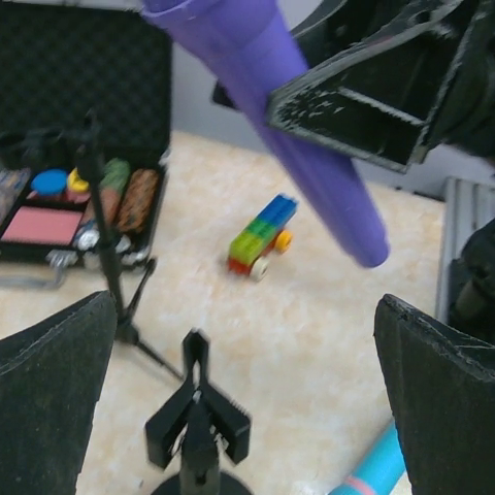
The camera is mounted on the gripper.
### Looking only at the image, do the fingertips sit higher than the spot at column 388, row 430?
yes

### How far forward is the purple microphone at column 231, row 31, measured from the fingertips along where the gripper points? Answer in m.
around 0.079 meters

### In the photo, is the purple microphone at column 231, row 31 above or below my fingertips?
above

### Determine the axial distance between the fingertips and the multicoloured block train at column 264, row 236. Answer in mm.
around 301 millimeters

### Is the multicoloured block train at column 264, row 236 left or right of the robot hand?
right

